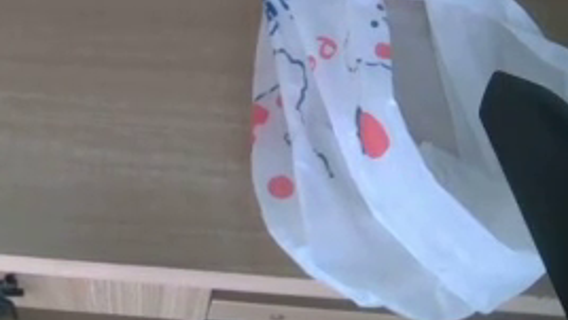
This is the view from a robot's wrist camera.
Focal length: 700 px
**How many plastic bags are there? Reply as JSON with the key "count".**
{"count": 1}

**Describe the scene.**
A thin white plastic bag with red and dark blue printed markings lies on a light wood-grain surface and hangs over its edge. A black gripper part reaches in from the right side, over the bag. Below the edge of the surface, light wooden panels can be seen.

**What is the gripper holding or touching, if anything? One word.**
Bag

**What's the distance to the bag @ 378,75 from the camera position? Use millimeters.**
386mm.

